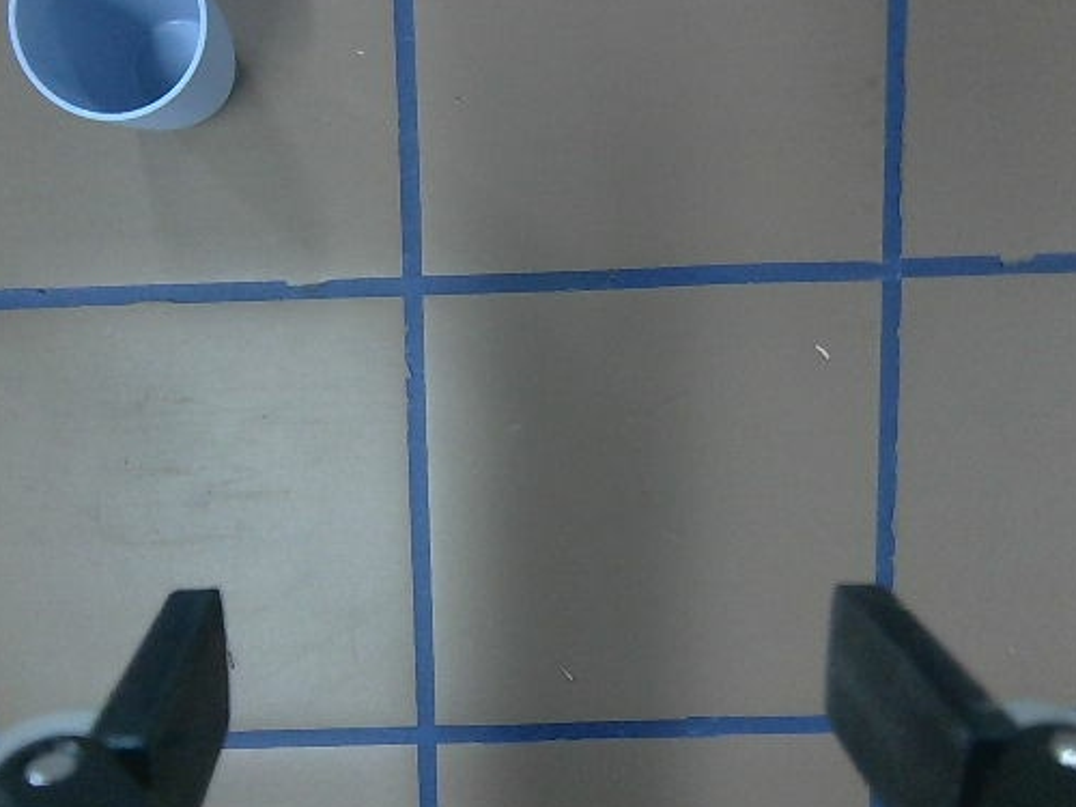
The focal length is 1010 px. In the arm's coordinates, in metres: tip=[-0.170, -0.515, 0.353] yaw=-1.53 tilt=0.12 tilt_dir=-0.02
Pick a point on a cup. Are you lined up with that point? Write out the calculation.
Cup: pixel (121, 37)
Where the gripper would land: (487, 382)
Offset right in the picture ≈ -0.174 m
Offset up in the picture ≈ 0.171 m
Picture right, in the arm's axes = (cos(yaw), sin(yaw)) = (cos(-1.53), sin(-1.53)) = (0.041, -0.999)
Picture up, in the arm's axes = (-sin(yaw), cos(yaw)) = (0.999, 0.041)
Move = offset right × picture right + offset up × picture up = -0.174 × (0.041, -0.999) + 0.171 × (0.999, 0.041) = (0.164, 0.181) m
New position = tip + move = (-0.170, -0.515) + (0.164, 0.181) = (-0.006, -0.334) m
Length of the move = √(0.164² + 0.181²) = 0.244 m
Lined up (within 0.02 m)? 0.244 ≥ 0.02, so no
